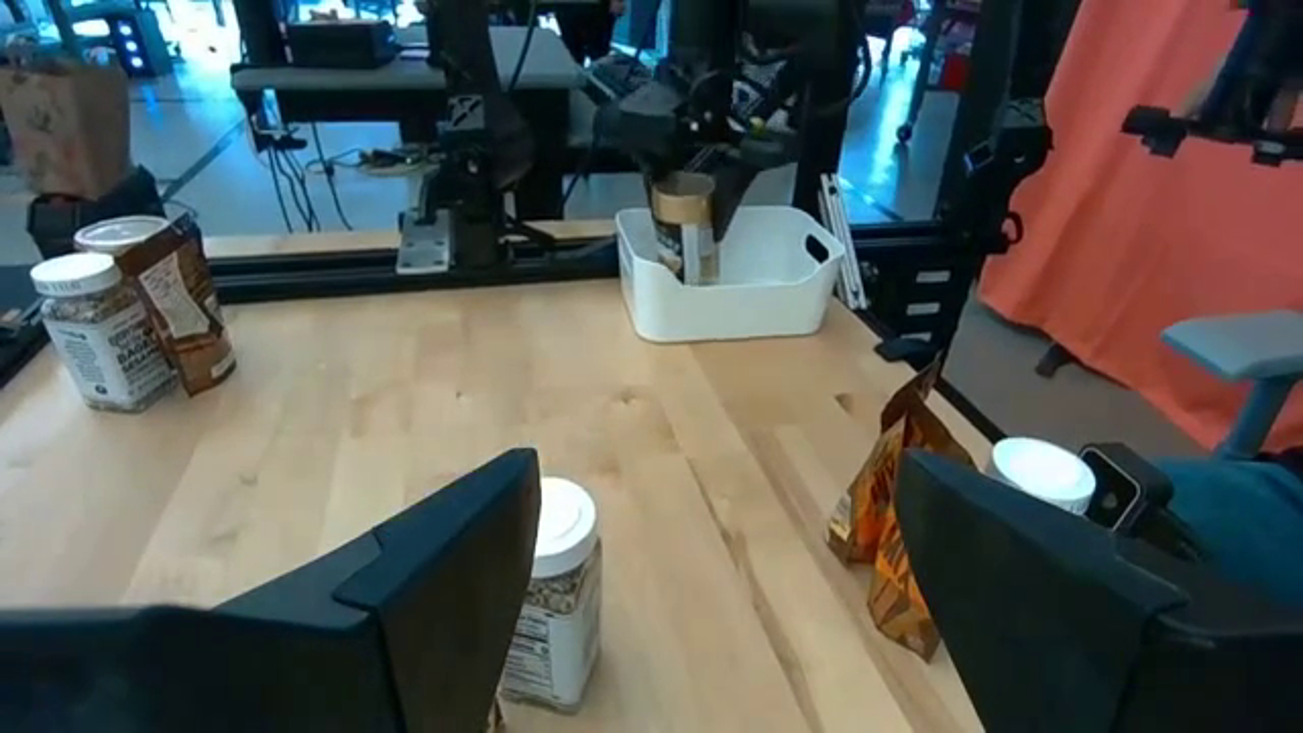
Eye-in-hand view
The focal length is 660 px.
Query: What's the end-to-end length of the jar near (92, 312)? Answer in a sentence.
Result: The span of the jar near (92, 312) along its longest direction is 114 mm.
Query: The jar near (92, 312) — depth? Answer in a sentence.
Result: Along the camera's viewing axis, the jar near (92, 312) is 432 mm out.
